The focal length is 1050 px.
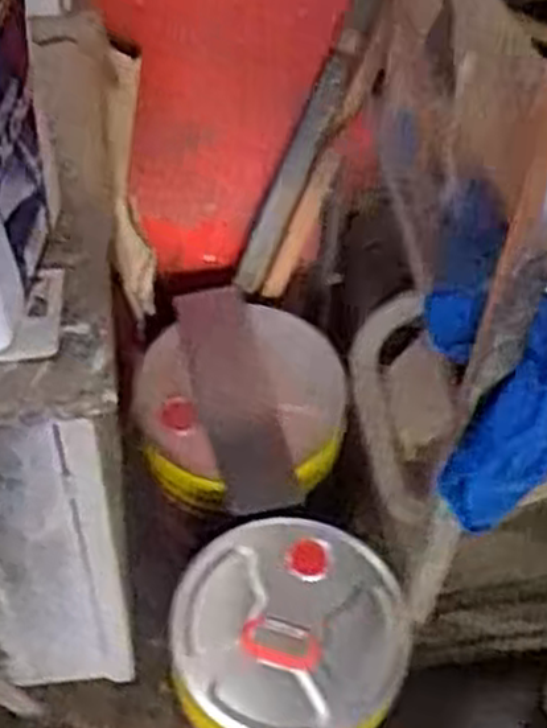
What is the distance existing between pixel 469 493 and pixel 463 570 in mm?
563

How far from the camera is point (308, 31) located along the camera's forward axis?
3.694 feet

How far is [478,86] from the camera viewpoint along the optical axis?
2.604 ft

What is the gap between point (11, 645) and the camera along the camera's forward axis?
3.649 ft

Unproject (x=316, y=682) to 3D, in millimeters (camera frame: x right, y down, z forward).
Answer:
(47, 350, 1135)

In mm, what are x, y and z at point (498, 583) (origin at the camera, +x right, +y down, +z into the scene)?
(303, 296, 1403)

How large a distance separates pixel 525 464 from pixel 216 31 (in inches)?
22.92

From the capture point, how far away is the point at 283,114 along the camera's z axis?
4.092 feet

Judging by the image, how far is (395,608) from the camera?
1175 mm

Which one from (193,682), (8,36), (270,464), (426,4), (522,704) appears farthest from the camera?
(522,704)

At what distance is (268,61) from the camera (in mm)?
1170

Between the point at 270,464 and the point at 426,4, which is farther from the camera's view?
the point at 270,464

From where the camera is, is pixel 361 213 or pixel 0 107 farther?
pixel 361 213

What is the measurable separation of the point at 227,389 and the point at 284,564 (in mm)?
234

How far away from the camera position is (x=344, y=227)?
1315 mm

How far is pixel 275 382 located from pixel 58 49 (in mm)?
507

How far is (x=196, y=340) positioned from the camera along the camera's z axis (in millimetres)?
1328

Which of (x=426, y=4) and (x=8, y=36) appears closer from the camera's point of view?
(x=8, y=36)

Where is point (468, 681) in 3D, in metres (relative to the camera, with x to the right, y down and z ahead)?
(0.269, 0.438, 1.433)

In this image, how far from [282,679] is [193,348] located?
1.389 ft

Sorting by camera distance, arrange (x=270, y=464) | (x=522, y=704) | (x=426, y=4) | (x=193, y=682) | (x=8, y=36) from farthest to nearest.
(x=522, y=704) > (x=270, y=464) > (x=193, y=682) > (x=426, y=4) > (x=8, y=36)

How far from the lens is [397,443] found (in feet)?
4.35

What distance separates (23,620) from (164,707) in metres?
0.38
